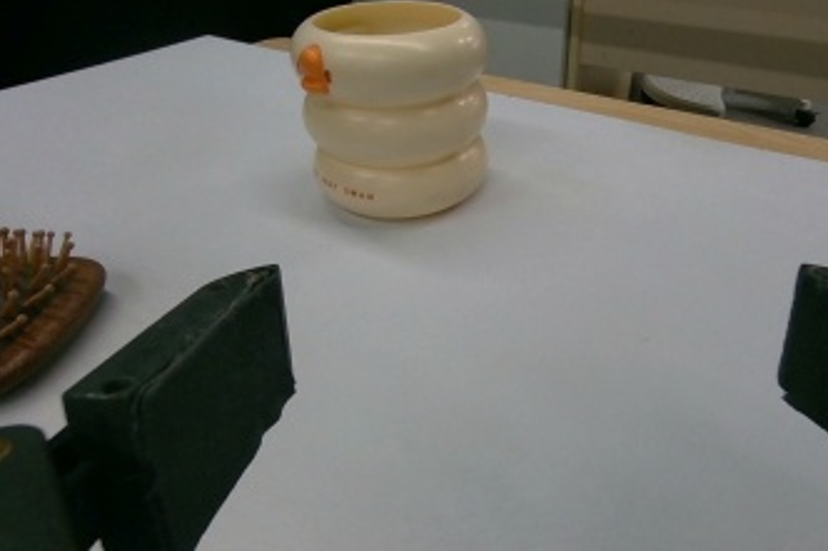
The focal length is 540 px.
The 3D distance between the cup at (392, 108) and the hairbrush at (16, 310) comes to 0.177 m.
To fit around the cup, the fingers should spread 0.094 m.
